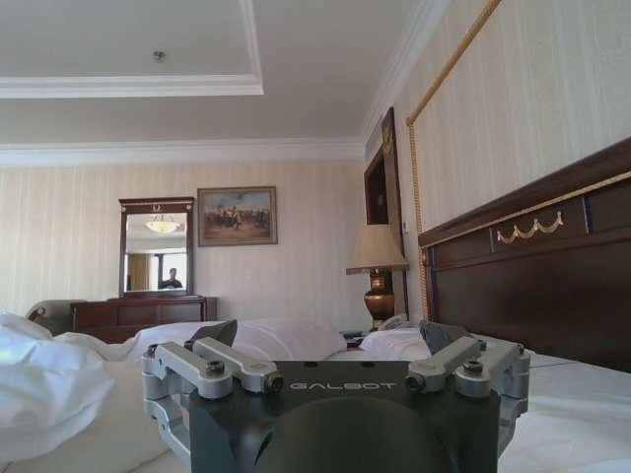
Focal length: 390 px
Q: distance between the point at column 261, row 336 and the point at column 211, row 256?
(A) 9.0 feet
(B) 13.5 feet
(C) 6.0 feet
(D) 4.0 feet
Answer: A
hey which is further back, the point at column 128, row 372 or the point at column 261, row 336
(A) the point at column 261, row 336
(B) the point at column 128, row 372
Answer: A
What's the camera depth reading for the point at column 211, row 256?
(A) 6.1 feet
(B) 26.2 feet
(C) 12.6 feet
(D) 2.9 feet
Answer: C
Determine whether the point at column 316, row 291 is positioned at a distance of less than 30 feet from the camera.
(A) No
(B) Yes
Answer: B
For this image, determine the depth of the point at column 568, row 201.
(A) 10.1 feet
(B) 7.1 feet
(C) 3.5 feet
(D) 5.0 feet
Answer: C
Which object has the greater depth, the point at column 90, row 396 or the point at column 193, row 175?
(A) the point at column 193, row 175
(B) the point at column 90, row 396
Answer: A
